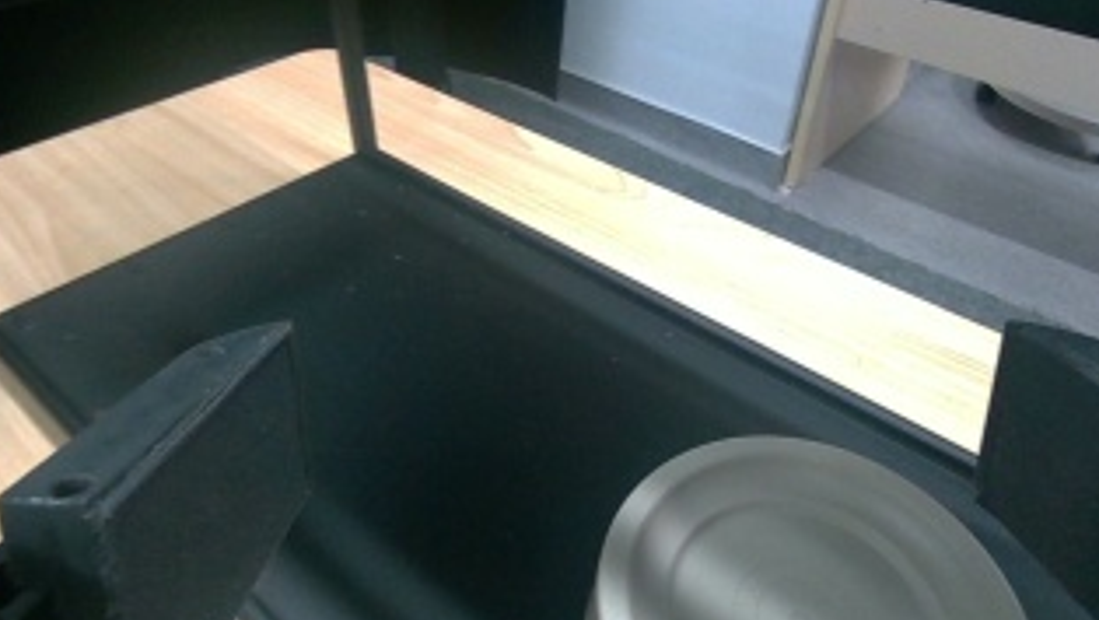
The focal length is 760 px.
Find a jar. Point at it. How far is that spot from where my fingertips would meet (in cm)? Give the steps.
Where the fingertips would meet: pixel (636, 345), depth ~ 11.2 cm
Jar: pixel (813, 579), depth ~ 14.6 cm
Forward = object depth - fingertip depth = 14.6 - 11.2 = 3.4 cm
Right of the fingertips ~ 3.7 cm
Down from the fingertips ~ 4.7 cm
Total distance = sqrt(forward**2 + right**2 + down**2) = sqrt(3.4**2 + 3.7**2 + 4.7**2) = 6.9 cm
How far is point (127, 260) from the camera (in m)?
0.340
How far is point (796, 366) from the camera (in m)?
0.300
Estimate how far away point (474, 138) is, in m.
0.466
